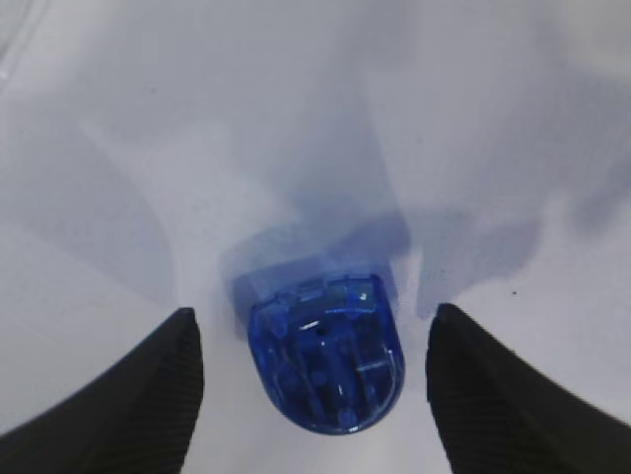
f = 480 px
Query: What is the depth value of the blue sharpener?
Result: 4.8 inches
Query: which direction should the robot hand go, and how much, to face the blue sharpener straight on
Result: 0.1 inches to the right; 0.3 inches down
